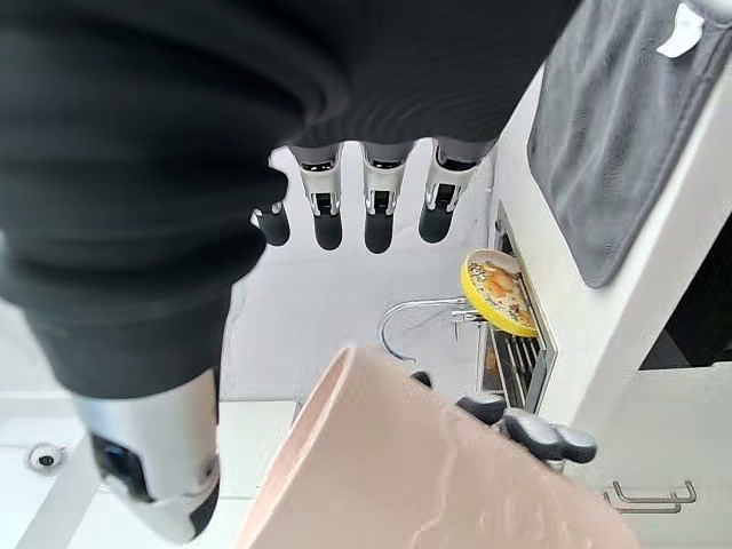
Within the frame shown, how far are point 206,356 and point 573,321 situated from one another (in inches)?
17.32

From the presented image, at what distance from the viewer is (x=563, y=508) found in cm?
11.0

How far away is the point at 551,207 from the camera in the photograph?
43.0 cm

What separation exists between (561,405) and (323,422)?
1.572 feet

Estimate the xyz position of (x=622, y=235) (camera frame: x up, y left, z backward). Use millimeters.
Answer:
(48, -217, -286)

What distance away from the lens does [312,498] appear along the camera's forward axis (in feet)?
0.28

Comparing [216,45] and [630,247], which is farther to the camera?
[630,247]

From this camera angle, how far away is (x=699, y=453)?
55.0 cm

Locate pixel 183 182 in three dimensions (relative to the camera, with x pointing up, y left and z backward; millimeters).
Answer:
(15, 22, -49)

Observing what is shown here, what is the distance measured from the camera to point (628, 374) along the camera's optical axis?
1.134 feet

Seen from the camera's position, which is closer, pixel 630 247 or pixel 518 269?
pixel 630 247

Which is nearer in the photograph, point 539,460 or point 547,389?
point 539,460

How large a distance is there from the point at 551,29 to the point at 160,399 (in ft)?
0.31

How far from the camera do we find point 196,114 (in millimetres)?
46

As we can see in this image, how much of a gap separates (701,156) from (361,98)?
23.9 centimetres

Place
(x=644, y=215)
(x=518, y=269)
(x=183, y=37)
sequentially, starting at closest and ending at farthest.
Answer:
(x=183, y=37) < (x=644, y=215) < (x=518, y=269)

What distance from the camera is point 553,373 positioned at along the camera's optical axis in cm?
48.4

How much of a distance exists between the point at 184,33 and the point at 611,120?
35.7 centimetres

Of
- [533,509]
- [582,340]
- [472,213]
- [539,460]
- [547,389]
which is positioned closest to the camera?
[533,509]

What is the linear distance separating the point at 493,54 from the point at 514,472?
10.9cm

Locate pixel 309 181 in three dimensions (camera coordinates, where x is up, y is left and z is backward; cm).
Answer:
(4.9, 1.6, -15.5)

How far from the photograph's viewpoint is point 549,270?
477 millimetres

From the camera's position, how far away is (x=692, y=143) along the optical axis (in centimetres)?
20.5
